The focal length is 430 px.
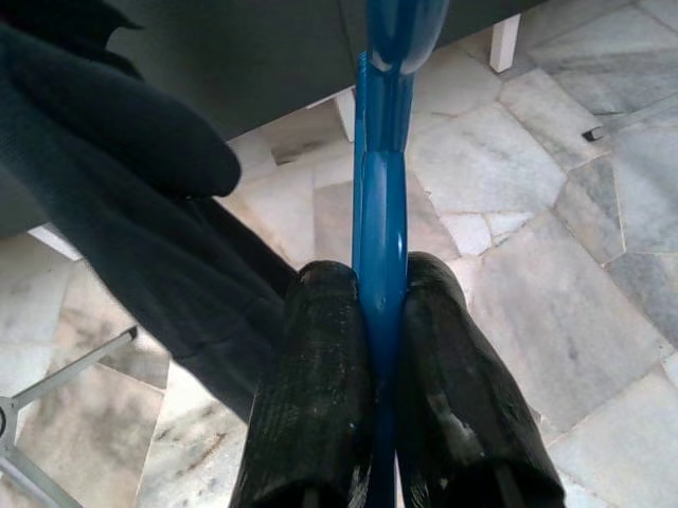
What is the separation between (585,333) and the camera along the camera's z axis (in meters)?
0.721

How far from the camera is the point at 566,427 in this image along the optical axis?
26.16 inches

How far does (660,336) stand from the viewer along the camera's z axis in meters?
0.696

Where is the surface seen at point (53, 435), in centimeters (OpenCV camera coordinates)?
(-57.8, 36.2, 85.9)

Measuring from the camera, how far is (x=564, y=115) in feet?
3.002

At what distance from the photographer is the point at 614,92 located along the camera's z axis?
0.915 m

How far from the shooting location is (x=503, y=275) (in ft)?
2.610

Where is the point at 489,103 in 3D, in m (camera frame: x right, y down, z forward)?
(0.329, -0.339, 0.969)

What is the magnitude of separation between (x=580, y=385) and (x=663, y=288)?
228mm

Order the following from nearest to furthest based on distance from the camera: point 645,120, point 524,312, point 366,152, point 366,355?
point 366,355 → point 366,152 → point 524,312 → point 645,120

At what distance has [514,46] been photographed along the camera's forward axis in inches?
37.12

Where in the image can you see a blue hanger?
(381, 201)

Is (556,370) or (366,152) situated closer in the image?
(366,152)

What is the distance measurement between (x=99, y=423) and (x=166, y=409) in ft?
0.487

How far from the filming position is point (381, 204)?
0.276 feet

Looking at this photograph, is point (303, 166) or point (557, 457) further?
point (303, 166)

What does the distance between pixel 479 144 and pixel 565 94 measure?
0.222 meters

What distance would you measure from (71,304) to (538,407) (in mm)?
996
